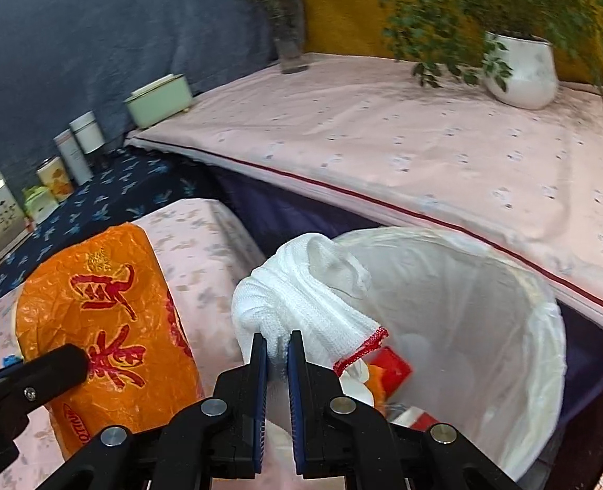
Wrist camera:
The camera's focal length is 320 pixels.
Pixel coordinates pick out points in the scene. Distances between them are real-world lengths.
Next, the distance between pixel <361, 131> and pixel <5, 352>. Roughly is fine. approx 646 millimetres
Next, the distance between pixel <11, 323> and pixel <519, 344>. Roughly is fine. approx 676 millimetres
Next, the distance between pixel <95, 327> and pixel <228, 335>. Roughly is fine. approx 158 millimetres
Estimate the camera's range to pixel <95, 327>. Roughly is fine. 126 millimetres, roughly.
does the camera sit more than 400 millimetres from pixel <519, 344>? Nope
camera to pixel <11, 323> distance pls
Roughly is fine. Maybe 360 millimetres.
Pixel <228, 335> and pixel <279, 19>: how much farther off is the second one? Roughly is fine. Something like 623 millimetres.
